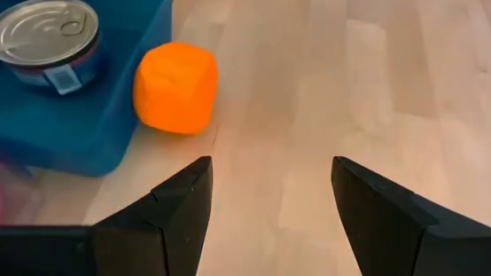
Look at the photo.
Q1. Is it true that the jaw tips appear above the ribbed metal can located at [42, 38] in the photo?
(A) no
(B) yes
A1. A

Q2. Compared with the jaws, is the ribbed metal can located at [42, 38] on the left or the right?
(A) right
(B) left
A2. B

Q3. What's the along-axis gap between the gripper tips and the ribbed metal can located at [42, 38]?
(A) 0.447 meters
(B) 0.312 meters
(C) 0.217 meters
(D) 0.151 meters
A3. D

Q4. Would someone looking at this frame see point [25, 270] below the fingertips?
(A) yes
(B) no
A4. A

